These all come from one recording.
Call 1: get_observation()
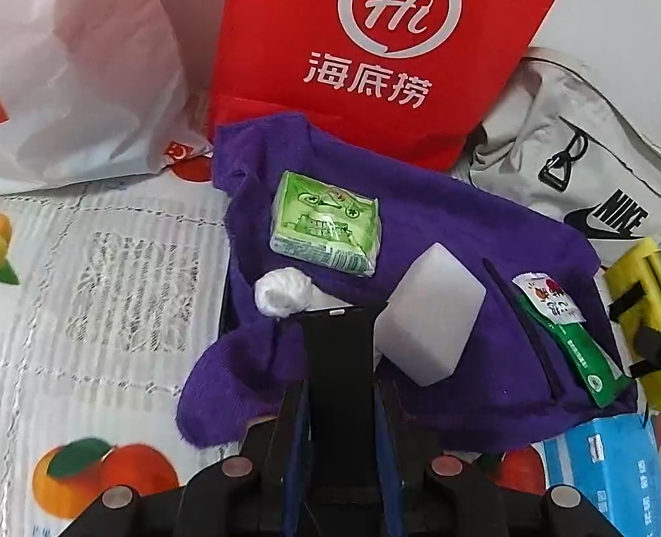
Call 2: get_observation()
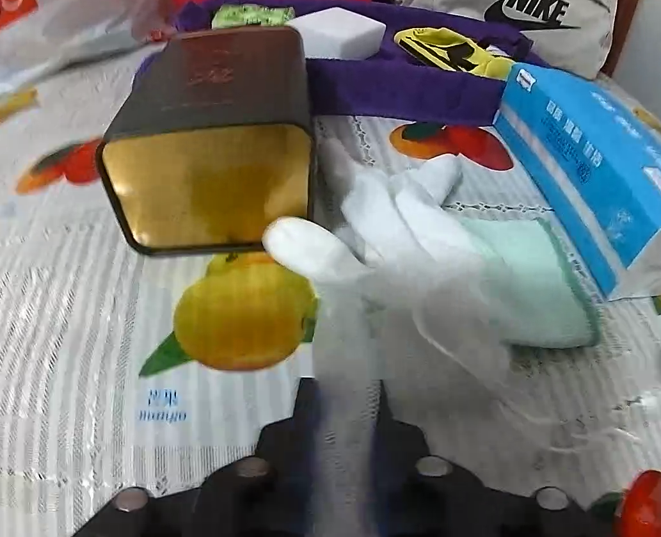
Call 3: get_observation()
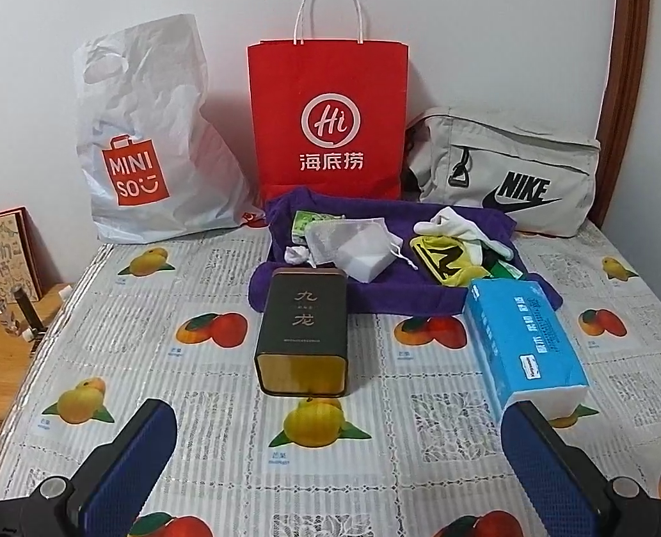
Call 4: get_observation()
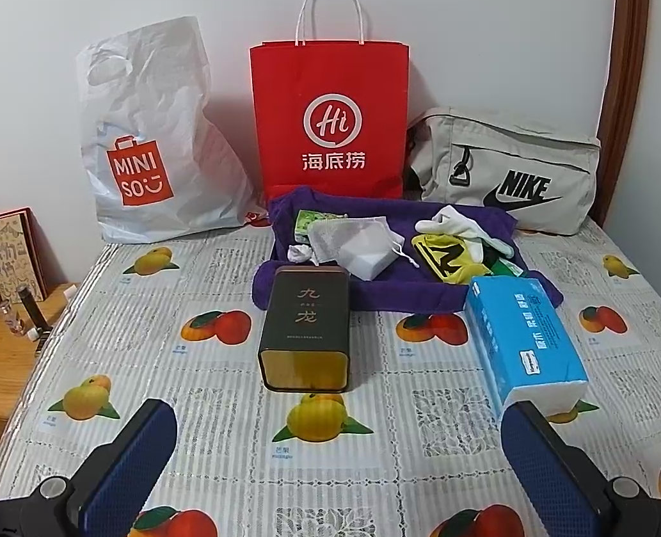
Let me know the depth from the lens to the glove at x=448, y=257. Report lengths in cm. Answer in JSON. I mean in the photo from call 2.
{"estimate_cm": 13.9}
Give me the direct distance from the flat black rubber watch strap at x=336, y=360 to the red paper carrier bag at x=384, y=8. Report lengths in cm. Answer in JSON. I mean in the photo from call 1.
{"estimate_cm": 23.0}
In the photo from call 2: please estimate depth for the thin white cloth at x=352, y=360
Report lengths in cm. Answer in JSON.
{"estimate_cm": 12.2}
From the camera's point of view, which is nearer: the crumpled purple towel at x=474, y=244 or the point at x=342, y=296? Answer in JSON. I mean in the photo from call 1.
{"estimate": "point at x=342, y=296"}
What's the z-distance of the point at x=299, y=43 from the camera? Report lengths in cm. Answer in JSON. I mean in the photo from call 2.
{"estimate_cm": 17.9}
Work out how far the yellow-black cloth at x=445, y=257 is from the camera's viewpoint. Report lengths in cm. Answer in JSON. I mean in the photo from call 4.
{"estimate_cm": 48.9}
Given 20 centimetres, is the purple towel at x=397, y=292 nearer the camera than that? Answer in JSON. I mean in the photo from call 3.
{"estimate": false}
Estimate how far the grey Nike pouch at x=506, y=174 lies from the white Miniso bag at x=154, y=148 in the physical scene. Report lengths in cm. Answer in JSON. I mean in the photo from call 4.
{"estimate_cm": 51.8}
